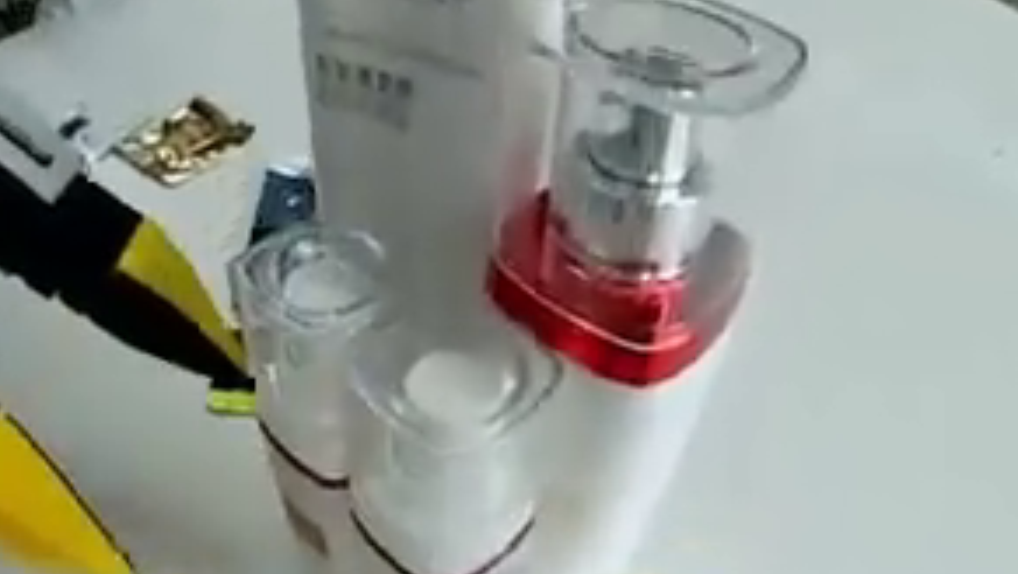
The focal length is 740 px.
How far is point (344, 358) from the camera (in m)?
0.116
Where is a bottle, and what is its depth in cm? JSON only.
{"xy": [620, 274], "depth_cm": 10.6}
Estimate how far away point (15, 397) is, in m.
0.255
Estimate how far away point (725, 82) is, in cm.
8.4
